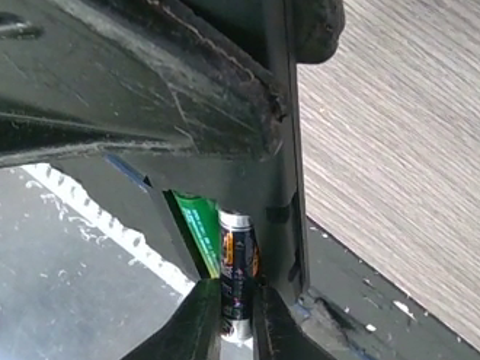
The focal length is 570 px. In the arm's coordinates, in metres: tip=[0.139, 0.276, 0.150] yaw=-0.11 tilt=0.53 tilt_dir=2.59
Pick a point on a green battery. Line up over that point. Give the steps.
Green battery: pixel (201, 214)
Spot straight below the gripper: (387, 93)
Offset right in the image ≈ -0.003 m
Offset up in the image ≈ 0.030 m (measured parallel to the ground, though from here the point appears below the landing spot)
Image right, in the arm's axes = (cos(yaw), sin(yaw)) = (cos(-0.11), sin(-0.11)) = (0.994, -0.110)
Image up, in the arm's axes = (-sin(yaw), cos(yaw)) = (0.110, 0.994)
Move = offset right · image right + offset up · image up = -0.003 · (0.994, -0.110) + 0.030 · (0.110, 0.994) = (0.000, 0.030) m
Target = tip + move = (0.139, 0.276) + (0.000, 0.030) = (0.139, 0.306) m
Distance to move = √(0.000² + 0.030²) = 0.030 m
Lined up before moving (within 0.02 m)? 0.030 ≥ 0.02, so no
